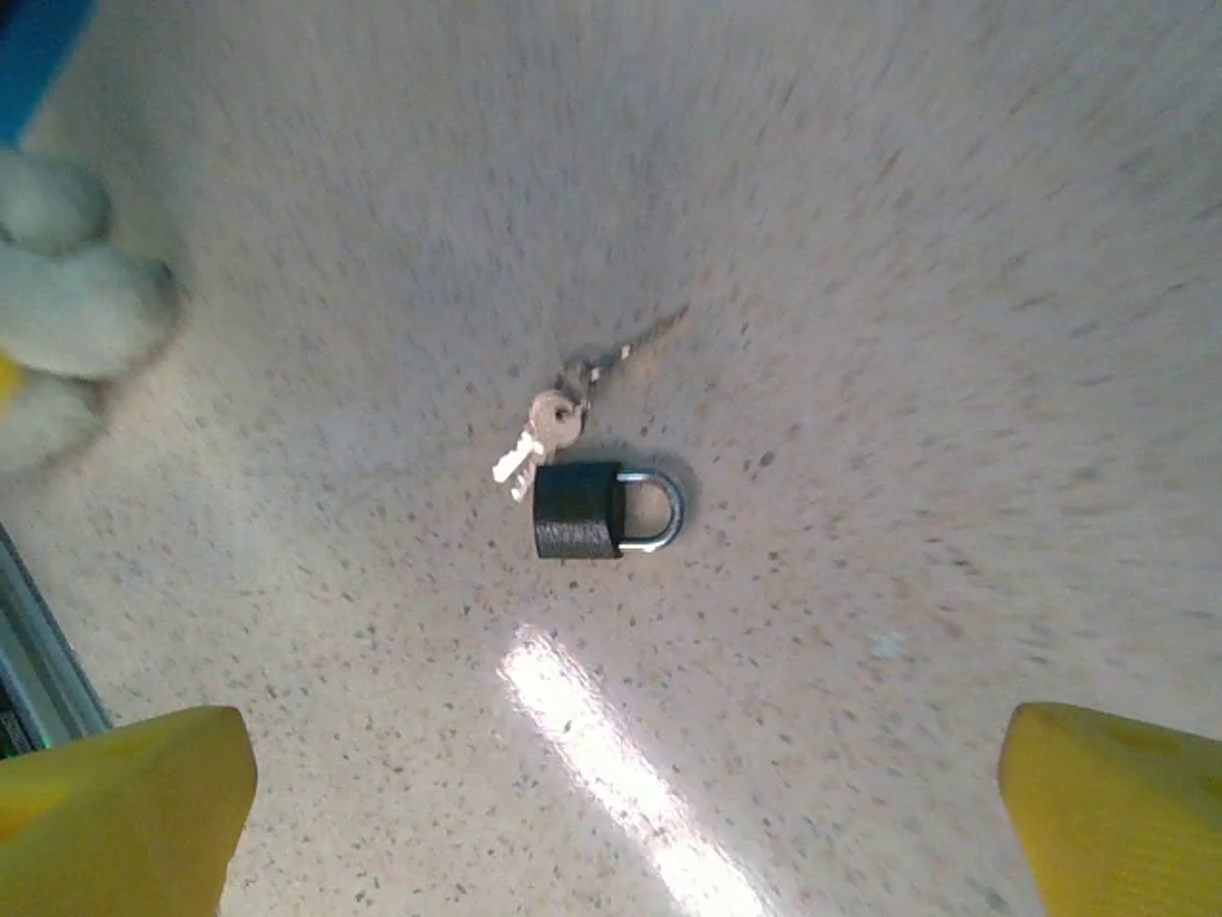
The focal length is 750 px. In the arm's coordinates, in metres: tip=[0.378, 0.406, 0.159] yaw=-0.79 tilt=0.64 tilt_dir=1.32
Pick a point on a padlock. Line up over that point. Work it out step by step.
Padlock: at (579, 497)
Going straight down, the gripper lands at: (794, 613)
Error right in the image ≈ -0.065 m
Error up in the image ≈ 0.036 m
Image right, in the arm's axes = (cos(yaw), sin(yaw)) = (cos(-0.79), sin(-0.79)) = (0.704, -0.710)
Image up, in the arm's axes = (-sin(yaw), cos(yaw)) = (0.710, 0.704)
Move = error right × image right + error up × image up = -0.065 × (0.704, -0.710) + 0.036 × (0.710, 0.704) = (-0.020, 0.071) m
Goal = tip + move = (0.378, 0.406) + (-0.020, 0.071) = (0.358, 0.477) m
Length of the move = √((-0.020)² + 0.071²) = 0.074 m
Lined up before moving (within 0.02 m)? 0.074 ≥ 0.02, so no
